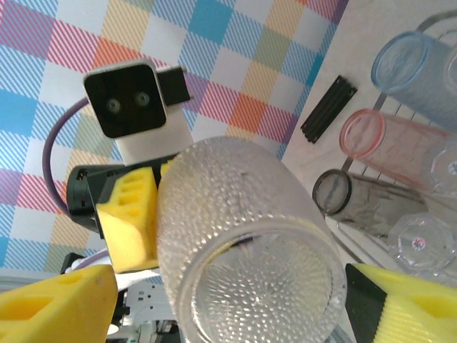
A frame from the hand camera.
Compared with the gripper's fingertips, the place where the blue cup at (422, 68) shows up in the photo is higher.
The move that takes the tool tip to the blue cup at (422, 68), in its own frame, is 20 cm right, 4 cm up and 23 cm forward.
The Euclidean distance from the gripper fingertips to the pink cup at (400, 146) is 30 cm.
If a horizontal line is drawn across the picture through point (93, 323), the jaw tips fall above it.
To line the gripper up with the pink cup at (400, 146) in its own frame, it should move 19 cm right and 4 cm down.
